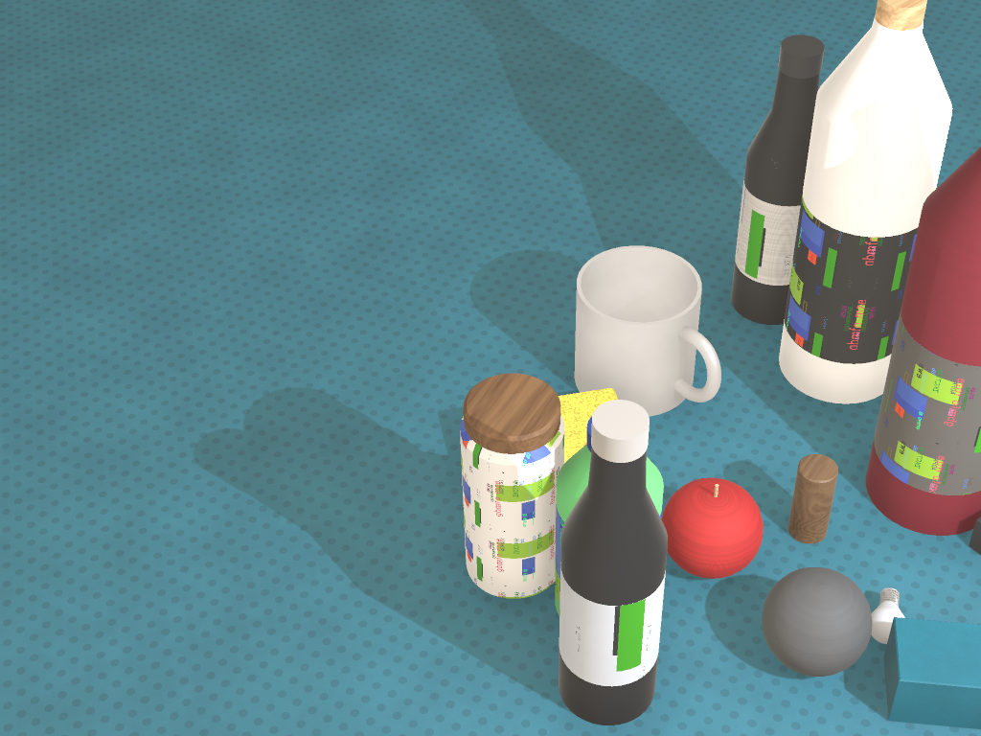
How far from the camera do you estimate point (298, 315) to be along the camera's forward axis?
1.23 m

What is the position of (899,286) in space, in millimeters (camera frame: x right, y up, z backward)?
(284, 57, -1074)

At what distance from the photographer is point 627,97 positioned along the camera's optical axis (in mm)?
1454

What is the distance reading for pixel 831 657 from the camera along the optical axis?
92.5 centimetres

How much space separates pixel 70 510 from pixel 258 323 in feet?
0.74

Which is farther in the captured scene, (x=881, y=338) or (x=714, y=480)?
(x=881, y=338)

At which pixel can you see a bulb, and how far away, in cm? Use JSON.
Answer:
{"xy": [885, 614], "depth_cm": 96.8}

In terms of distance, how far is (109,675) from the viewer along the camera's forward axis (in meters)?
0.97

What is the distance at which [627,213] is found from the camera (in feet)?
4.33

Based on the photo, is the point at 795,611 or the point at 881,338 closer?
the point at 795,611

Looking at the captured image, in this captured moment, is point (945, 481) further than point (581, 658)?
Yes

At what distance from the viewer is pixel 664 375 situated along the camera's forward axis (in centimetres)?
111.3

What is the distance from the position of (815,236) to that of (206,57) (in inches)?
28.07

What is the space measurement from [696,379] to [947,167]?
36.6cm

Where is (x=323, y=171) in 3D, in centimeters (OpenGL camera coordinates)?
(-14.9, 17.5, -137.5)

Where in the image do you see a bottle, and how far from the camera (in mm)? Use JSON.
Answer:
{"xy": [863, 207], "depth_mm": 1024}

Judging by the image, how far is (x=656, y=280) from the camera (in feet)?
3.79

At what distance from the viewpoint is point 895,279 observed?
3.503ft

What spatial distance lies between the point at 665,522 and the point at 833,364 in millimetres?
204
